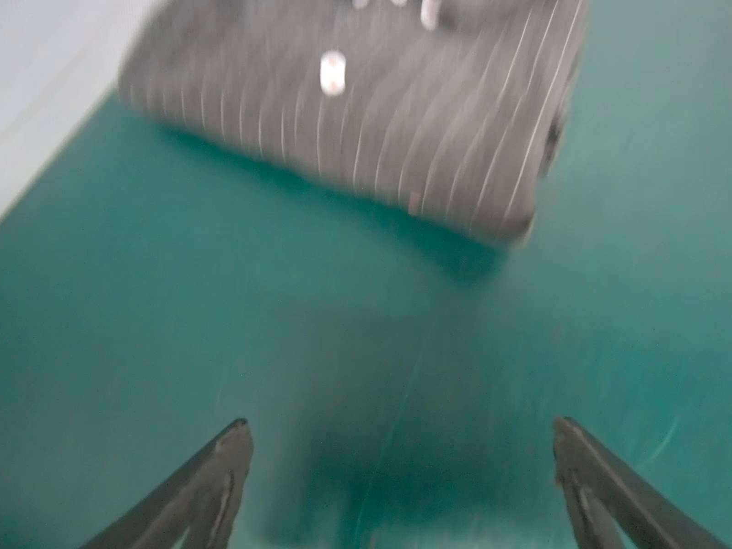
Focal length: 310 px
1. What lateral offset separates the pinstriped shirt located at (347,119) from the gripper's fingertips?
2.4 cm left, more or less.
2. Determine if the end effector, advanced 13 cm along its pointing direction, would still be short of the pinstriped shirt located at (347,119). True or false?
False.
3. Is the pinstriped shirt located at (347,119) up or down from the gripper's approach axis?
Shift up.
